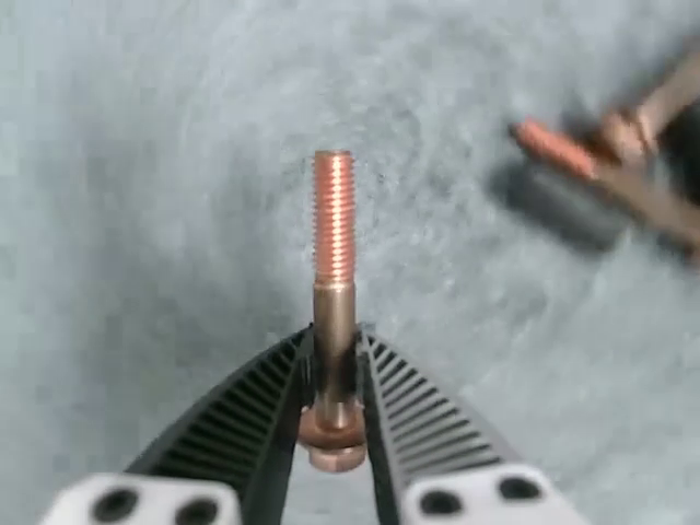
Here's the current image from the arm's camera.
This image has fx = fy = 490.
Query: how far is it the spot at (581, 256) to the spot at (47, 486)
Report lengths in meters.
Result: 0.265 m
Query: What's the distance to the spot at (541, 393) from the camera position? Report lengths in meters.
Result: 0.166 m
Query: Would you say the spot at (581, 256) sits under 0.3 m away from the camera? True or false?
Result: true
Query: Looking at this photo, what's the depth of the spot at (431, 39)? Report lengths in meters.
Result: 0.175 m
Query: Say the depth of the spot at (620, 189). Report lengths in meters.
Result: 0.151 m
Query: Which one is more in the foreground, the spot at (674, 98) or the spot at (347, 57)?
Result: the spot at (674, 98)
